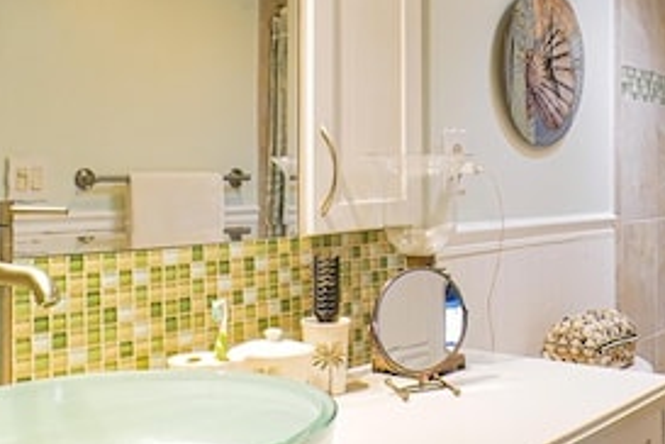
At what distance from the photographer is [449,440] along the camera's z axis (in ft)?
4.31

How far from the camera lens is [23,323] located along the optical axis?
4.57 feet

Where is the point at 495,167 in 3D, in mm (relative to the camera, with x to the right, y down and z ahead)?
(385, -128, 2096)

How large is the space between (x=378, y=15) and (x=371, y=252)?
0.48 m

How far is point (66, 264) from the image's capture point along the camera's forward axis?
1.43 meters

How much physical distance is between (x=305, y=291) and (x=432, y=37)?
61 cm

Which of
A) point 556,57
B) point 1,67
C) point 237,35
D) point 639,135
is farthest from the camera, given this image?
point 639,135

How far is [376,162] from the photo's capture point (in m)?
1.80

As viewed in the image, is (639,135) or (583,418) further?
(639,135)

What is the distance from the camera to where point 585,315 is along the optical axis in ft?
7.22

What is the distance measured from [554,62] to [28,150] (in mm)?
1356

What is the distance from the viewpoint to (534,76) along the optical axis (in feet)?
7.15

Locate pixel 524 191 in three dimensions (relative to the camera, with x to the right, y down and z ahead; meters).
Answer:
(0.47, -0.07, 2.19)

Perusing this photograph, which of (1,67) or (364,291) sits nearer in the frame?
(1,67)

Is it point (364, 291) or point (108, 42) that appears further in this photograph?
point (364, 291)

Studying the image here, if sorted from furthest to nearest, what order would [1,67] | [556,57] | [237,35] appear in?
[556,57], [237,35], [1,67]

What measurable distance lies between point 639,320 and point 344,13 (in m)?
1.49

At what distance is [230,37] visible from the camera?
1.60 m

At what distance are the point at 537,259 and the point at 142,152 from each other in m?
1.10

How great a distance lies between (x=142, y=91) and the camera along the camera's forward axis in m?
1.49

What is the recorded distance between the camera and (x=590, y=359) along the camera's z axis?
211 cm

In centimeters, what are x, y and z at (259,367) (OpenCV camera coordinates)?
(-11, 22, 147)

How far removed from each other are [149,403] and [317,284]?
1.67 ft
